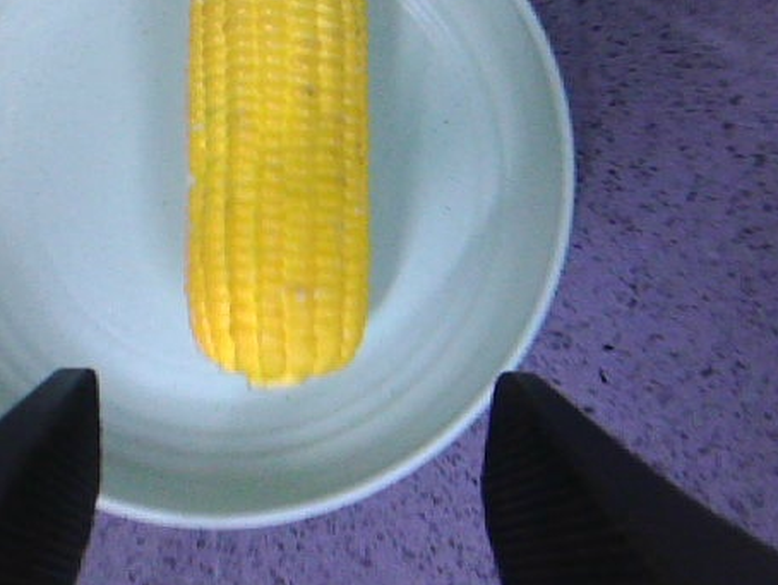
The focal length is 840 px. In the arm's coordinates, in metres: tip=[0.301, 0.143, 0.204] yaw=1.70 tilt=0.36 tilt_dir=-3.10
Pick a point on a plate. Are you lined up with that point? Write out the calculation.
Plate: pixel (23, 127)
Spot straight below the gripper: (283, 343)
Error right in the picture: about -0.073 m
Error up in the picture: about 0.054 m
Picture right, in the arm's axes = (cos(yaw), sin(yaw)) = (cos(1.70), sin(1.70)) = (-0.129, 0.992)
Picture up, in the arm's axes = (-sin(yaw), cos(yaw)) = (-0.992, -0.129)
Move = error right * picture right + error up * picture up = -0.073 * (-0.129, 0.992) + 0.054 * (-0.992, -0.129) = (-0.044, -0.079) m
New position = tip + move = (0.301, 0.143) + (-0.044, -0.079) = (0.257, 0.064) m
Distance to move = sqrt((-0.044)^2 + (-0.079)^2) = 0.090 m
Lined up (within 0.02 m)? 0.090 >= 0.02, so no
